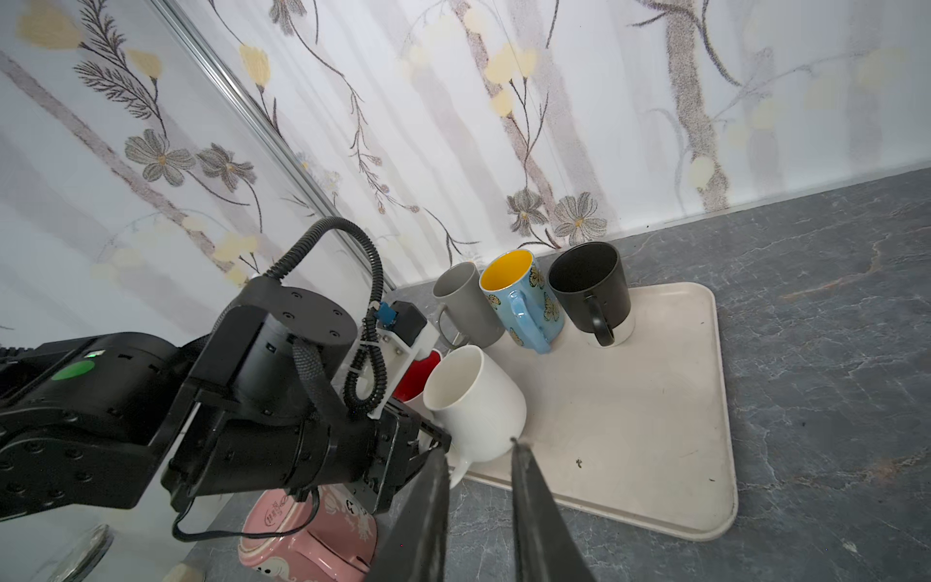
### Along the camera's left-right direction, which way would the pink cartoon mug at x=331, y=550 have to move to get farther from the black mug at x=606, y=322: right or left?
left

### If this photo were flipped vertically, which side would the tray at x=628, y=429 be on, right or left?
right

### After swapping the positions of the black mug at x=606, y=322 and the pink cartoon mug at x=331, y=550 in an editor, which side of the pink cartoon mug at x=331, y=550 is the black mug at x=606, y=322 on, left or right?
left

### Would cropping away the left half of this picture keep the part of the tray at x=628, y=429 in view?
yes

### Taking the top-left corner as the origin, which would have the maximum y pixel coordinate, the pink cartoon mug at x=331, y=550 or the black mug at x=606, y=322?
the pink cartoon mug

